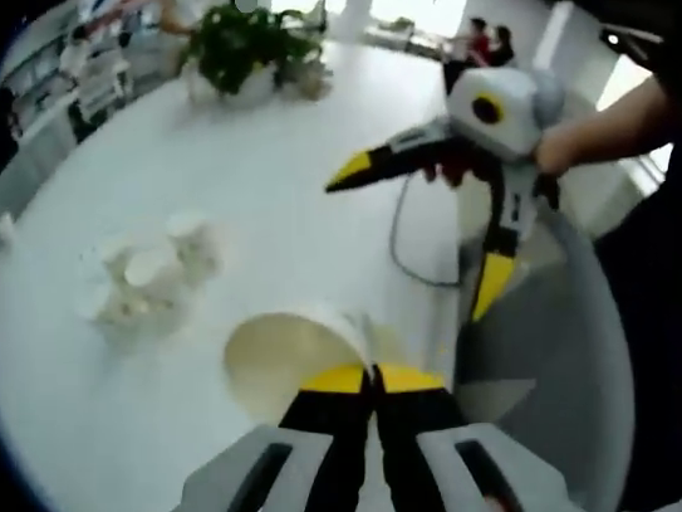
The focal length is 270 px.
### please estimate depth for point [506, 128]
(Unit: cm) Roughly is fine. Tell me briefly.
Measured from the camera, point [506, 128] is 15 centimeters away.

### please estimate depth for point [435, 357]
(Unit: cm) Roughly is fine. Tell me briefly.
Measured from the camera, point [435, 357] is 28 centimeters away.

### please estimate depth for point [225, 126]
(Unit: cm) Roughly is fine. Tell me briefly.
Measured from the camera, point [225, 126] is 55 centimeters away.

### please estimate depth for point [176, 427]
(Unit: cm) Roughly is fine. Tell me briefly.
Measured from the camera, point [176, 427] is 21 centimeters away.

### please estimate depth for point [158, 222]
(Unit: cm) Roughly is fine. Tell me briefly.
Measured from the camera, point [158, 222] is 37 centimeters away.

